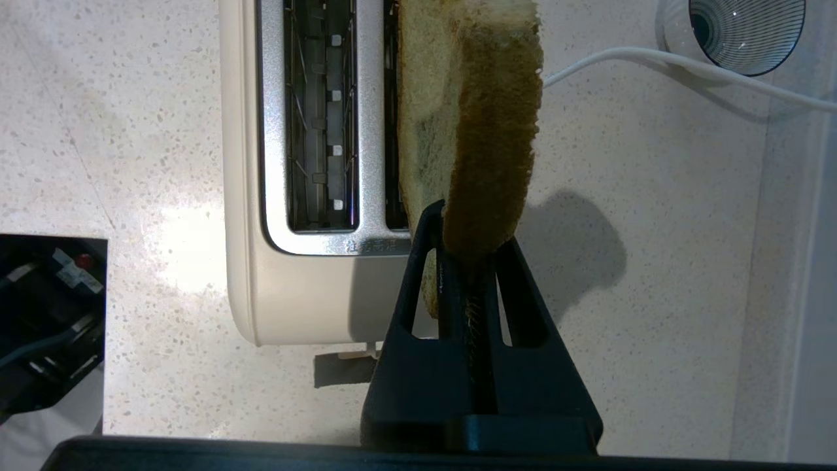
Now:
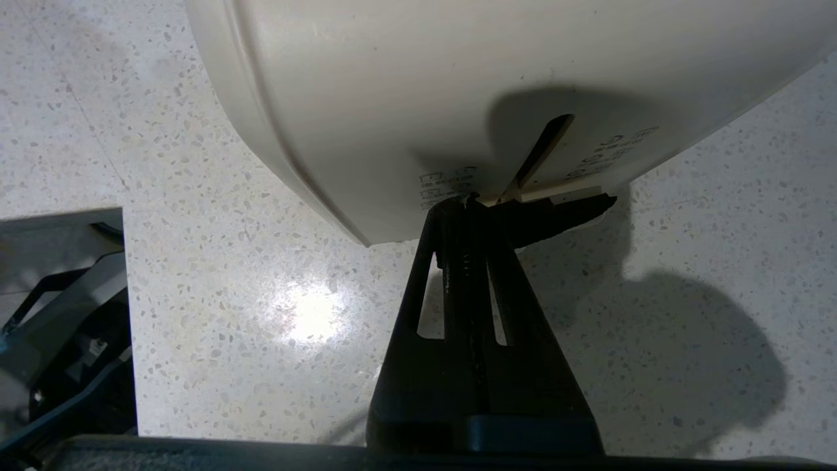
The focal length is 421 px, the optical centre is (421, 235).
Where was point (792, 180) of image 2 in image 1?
[556, 293]
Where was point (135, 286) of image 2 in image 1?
[113, 298]
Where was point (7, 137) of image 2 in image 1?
[14, 170]
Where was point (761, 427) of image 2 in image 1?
hidden
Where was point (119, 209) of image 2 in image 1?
[105, 240]
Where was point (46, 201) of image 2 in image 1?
[45, 225]
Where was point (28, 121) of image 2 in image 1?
[34, 161]
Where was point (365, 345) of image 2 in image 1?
[275, 357]
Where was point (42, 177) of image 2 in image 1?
[42, 207]
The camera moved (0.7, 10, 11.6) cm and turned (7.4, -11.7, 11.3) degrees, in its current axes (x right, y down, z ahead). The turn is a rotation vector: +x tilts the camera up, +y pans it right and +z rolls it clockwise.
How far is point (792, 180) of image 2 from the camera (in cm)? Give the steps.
Match in image 1: (556, 293)
Lens distortion: small
With the camera's turn undone = (556, 293) rotated by (-7.4, 11.7, -11.3) degrees = (679, 318)
Parallax in y = 318 - 180 = 138 px
Pixels from centre = 318 - 235 = 83 px
Depth = (focal length * move down - pixels from centre * move ahead) / parallax = (421 * 10 - 83 * 11.6) / 138 = (4210 - 962.8) / 138 = 3247.2 / 138 = 23.5 cm
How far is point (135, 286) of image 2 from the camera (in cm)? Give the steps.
Match in image 1: (113, 298)
Lens distortion: small
With the camera's turn undone = (113, 298) rotated by (-7.4, 11.7, -11.3) degrees = (242, 392)
Parallax in x = 242 - 135 = 107 px
Pixels from centre = 242 - 421 = -179 px
Depth = (focal length * move right - pixels from centre * move ahead) / parallax = (421 * 0.7 - (-179) * 11.6) / 107 = (294.7 - (-2076.4)) / 107 = 2371.1 / 107 = 22.2 cm
